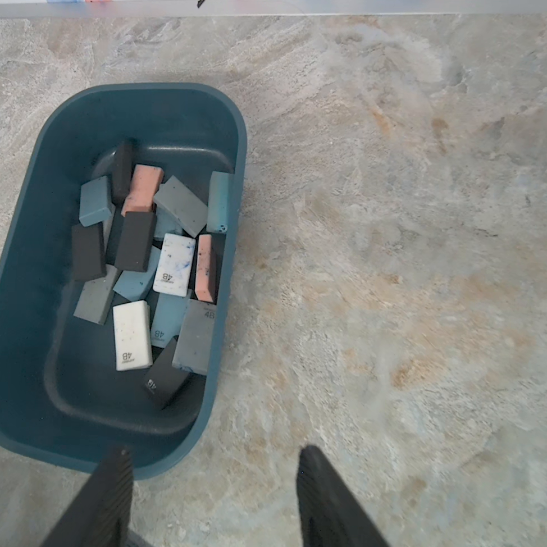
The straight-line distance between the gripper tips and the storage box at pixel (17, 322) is 23 centimeters.
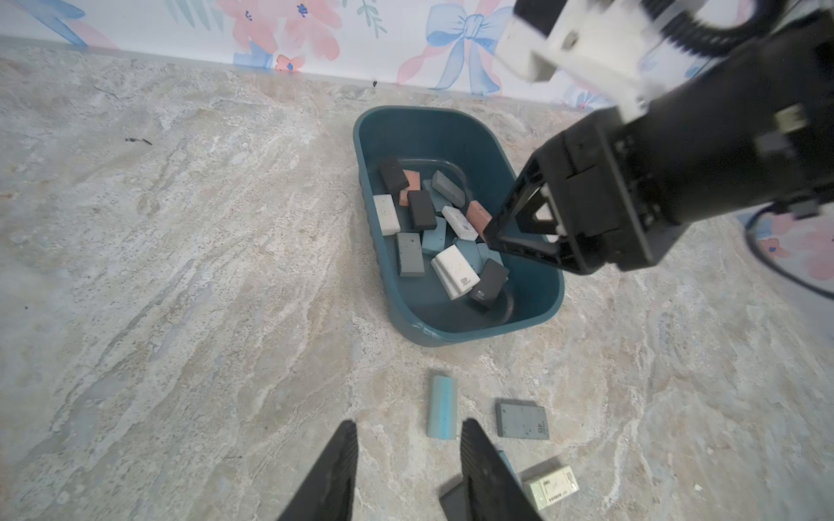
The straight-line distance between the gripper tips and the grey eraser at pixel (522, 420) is 20 centimeters.
